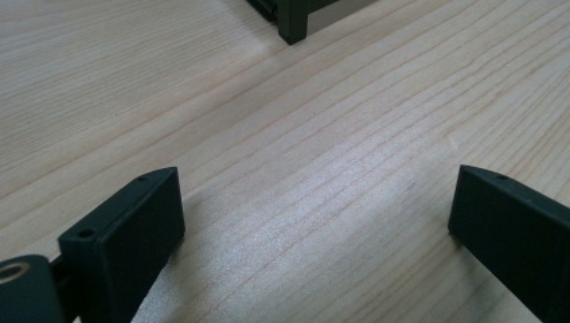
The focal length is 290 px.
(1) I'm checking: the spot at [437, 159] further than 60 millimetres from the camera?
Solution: yes
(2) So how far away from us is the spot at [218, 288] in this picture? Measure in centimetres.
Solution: 11.8 centimetres
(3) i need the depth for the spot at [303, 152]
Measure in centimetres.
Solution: 14.6 centimetres
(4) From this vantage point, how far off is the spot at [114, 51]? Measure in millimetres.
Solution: 178 millimetres
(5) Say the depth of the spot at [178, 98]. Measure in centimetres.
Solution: 16.1 centimetres
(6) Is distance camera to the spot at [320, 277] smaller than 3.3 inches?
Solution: no
